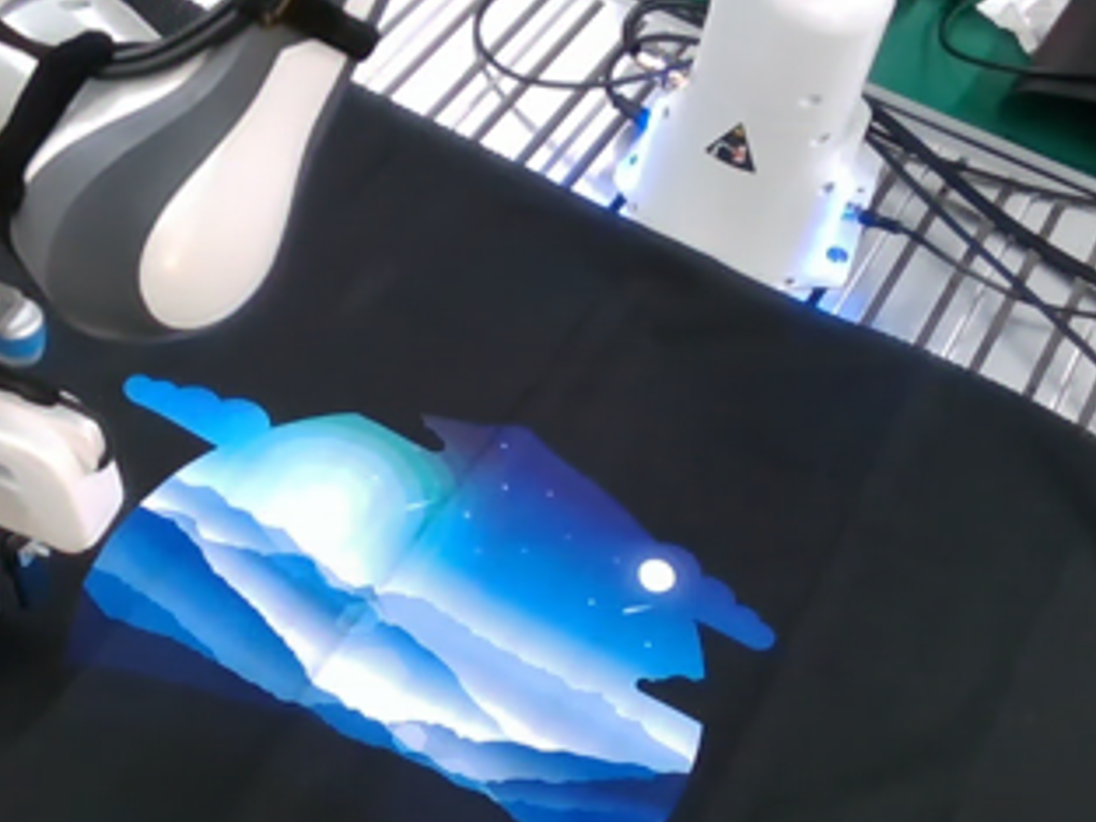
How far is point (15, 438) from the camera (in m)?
0.652
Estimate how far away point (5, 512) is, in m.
0.691
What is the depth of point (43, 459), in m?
0.653
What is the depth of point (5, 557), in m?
0.747
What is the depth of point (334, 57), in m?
0.568
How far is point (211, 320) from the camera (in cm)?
59.1
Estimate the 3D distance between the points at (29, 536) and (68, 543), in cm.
2.2
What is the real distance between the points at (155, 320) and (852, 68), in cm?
58.5
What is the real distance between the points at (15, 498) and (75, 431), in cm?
5.3
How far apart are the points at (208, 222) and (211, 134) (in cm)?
3.0
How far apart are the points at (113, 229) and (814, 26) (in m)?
0.562
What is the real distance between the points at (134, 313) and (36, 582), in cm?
26.7
